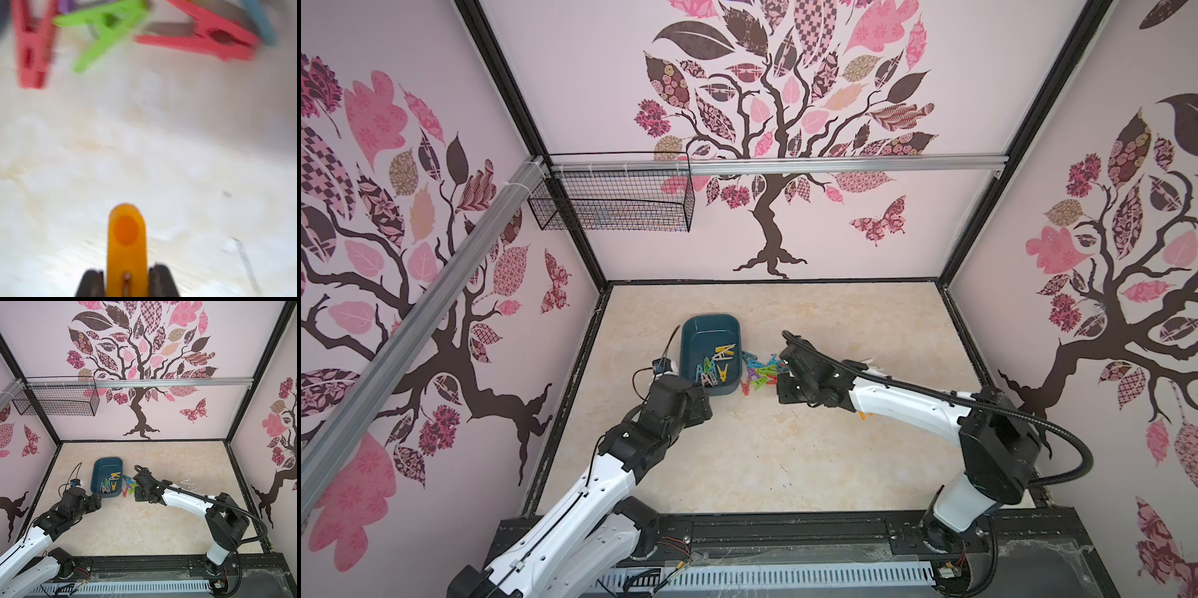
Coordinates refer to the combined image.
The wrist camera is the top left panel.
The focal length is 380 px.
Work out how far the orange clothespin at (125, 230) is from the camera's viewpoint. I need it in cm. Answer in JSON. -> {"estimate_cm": 10.1}
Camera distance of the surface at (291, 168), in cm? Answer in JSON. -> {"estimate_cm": 18.0}
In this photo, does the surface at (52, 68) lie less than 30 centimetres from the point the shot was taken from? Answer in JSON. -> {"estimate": true}
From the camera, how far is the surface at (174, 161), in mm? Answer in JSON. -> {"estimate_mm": 193}
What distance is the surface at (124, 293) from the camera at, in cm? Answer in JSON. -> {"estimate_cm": 9.6}
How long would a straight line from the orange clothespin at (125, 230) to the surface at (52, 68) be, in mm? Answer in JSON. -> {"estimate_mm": 129}
